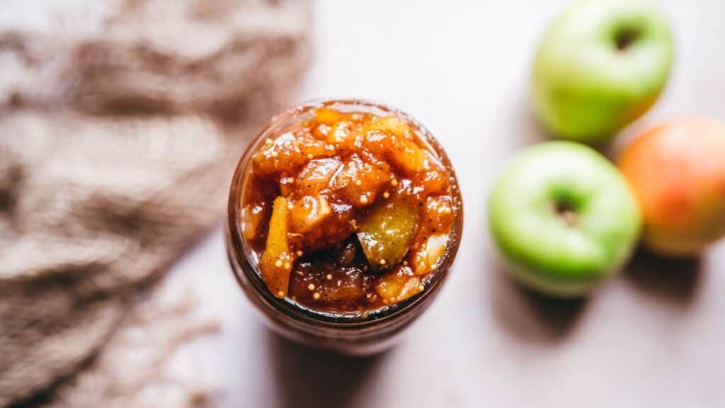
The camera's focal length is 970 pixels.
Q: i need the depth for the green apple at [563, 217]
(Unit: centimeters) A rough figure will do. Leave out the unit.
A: 44
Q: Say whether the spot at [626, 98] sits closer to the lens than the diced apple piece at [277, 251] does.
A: No.
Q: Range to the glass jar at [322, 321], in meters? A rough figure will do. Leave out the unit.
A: 0.33
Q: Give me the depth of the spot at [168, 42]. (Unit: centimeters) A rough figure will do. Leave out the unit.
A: 43
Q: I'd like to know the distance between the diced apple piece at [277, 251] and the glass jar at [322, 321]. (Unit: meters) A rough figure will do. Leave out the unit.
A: 0.03
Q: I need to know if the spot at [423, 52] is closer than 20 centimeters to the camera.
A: No.
